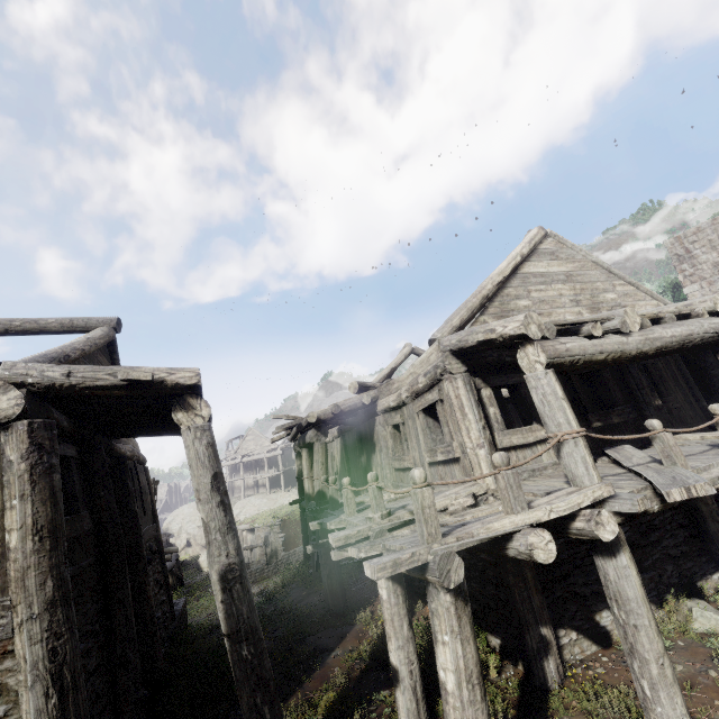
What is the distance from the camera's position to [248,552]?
28.5m

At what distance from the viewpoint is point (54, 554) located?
14.2ft

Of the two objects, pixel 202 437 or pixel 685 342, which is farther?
pixel 685 342

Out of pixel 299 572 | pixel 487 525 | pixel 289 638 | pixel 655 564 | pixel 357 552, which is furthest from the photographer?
pixel 299 572

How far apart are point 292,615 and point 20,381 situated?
28.6ft

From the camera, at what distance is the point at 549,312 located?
9.25 meters

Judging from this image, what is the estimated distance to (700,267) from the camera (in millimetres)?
19188

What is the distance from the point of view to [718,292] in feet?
61.1

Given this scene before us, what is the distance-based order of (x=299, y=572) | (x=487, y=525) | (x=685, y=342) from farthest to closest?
1. (x=299, y=572)
2. (x=685, y=342)
3. (x=487, y=525)

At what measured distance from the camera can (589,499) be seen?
433 cm

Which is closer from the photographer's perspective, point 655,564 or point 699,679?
point 699,679

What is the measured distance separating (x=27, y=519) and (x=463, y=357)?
285 inches

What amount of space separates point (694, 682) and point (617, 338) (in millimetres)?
5016

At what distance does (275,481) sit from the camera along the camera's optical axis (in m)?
46.6

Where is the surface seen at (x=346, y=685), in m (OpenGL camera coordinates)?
(-0.22, -5.62, -6.19)

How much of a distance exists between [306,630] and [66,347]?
8132 millimetres

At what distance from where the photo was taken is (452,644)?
3.55 metres

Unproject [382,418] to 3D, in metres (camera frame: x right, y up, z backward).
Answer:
(0.73, -1.88, -11.45)

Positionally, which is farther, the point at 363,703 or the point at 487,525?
the point at 363,703

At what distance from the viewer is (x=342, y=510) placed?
8367 mm

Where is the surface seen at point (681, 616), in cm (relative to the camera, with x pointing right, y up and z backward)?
(578, -461, -646)

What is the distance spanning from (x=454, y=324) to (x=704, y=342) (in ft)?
14.6

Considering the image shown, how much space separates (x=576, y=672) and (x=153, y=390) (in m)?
7.96
